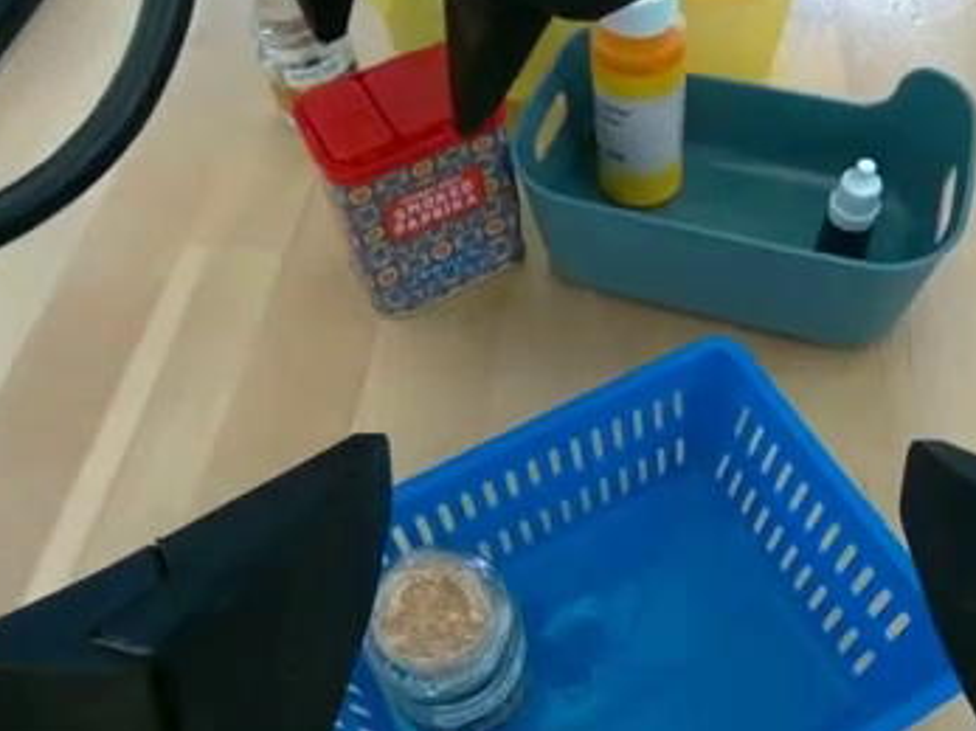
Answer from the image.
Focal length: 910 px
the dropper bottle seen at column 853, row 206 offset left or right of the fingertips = right 9 cm
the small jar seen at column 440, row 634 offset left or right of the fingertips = left 4 cm
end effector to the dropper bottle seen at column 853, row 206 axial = 22 cm
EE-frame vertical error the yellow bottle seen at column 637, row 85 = up 2 cm
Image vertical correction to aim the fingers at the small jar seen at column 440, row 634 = down
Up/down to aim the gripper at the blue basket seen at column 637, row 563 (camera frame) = down
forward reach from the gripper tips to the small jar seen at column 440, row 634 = 9 cm
